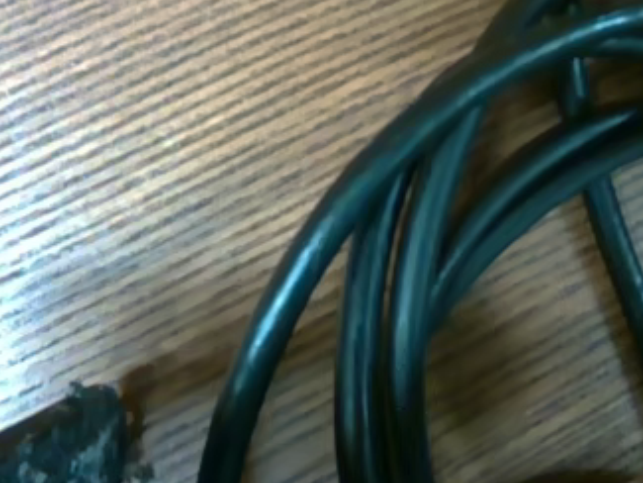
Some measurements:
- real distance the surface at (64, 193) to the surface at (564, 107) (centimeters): 8
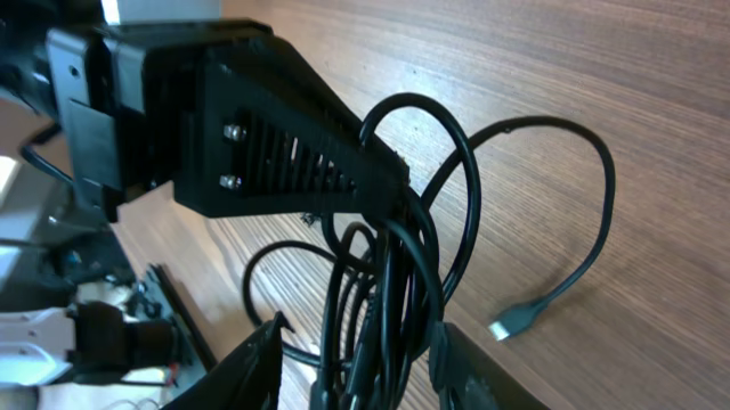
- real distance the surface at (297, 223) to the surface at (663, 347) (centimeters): 37
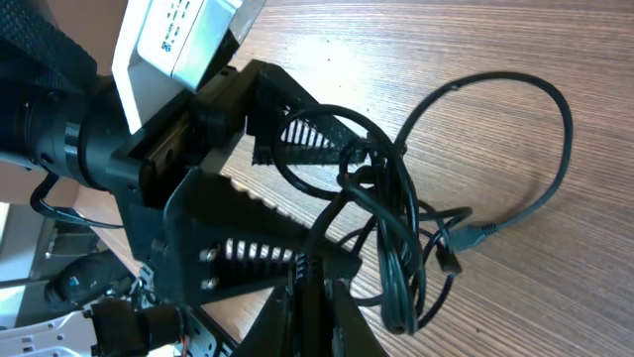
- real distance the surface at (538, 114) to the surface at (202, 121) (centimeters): 30
